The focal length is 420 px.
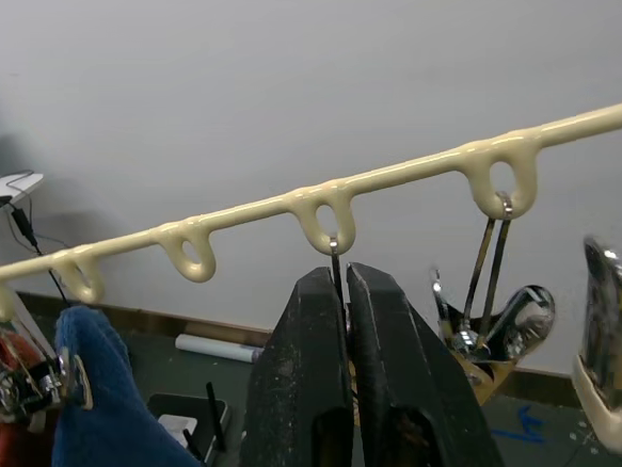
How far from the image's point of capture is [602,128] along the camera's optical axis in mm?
102

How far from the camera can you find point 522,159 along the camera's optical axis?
0.107 m

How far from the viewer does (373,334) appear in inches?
2.83

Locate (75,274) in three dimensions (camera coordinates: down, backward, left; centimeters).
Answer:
(1.5, -15.0, 8.7)

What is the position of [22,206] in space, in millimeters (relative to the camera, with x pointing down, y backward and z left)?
(-65, -967, 685)

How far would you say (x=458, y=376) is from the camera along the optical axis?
6.7 cm

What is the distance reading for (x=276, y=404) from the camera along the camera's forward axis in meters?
0.062

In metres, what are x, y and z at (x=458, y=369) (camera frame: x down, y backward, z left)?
(0.022, -0.068, -0.024)

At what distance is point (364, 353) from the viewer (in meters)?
0.072

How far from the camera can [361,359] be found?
7.3 cm

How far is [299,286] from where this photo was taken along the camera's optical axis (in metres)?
0.087

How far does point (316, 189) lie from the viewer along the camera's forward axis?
113mm
